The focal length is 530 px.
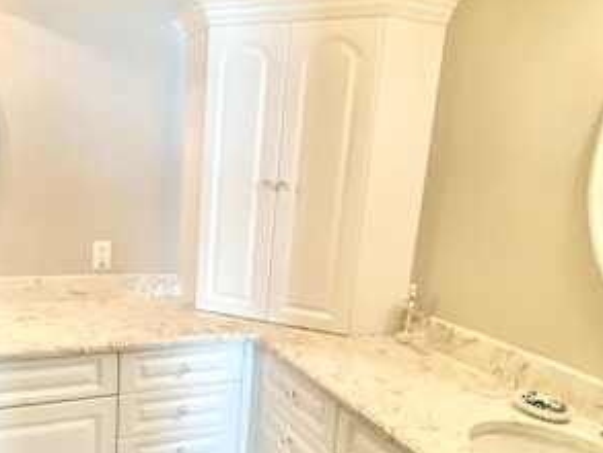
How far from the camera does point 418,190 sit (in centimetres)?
200

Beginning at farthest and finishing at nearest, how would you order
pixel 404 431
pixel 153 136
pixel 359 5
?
pixel 153 136 > pixel 359 5 > pixel 404 431

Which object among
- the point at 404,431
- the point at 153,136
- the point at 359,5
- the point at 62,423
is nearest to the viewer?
the point at 404,431

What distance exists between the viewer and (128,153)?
2.13 metres

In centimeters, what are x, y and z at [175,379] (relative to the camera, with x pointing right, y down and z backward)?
(-44, 53, -174)

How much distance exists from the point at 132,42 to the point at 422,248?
1.36m

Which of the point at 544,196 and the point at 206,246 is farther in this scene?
the point at 206,246

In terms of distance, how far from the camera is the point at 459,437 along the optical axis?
1262 mm

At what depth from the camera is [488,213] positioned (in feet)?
6.00

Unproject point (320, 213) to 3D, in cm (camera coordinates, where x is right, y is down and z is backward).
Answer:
(4, -4, -195)

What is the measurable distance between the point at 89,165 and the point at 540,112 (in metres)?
1.55

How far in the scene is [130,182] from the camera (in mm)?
2145

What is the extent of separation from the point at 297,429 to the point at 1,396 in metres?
0.92

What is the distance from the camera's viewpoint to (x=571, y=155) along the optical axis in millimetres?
1621

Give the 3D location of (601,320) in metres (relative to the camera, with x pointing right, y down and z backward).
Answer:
(0.75, 0.25, -1.53)

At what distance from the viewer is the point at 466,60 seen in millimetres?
1919

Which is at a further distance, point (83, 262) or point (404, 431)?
point (83, 262)

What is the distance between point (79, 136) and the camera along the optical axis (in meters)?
2.03

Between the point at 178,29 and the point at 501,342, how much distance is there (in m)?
1.66

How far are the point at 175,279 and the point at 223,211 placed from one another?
442mm

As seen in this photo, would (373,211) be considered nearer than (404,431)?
No

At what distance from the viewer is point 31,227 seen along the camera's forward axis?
1962mm

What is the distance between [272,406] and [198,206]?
81cm
